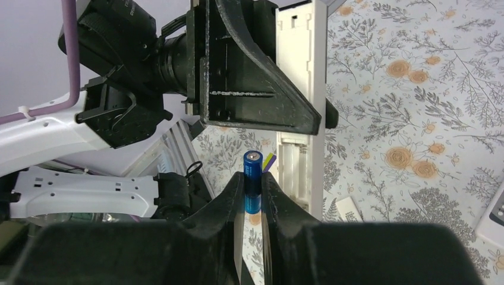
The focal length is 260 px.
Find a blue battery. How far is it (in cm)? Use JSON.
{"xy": [252, 157], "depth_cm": 13.8}
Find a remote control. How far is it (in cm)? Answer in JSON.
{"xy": [490, 225], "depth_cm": 32.5}
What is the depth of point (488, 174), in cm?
35.9
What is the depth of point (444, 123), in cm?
41.2
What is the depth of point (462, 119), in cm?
40.2
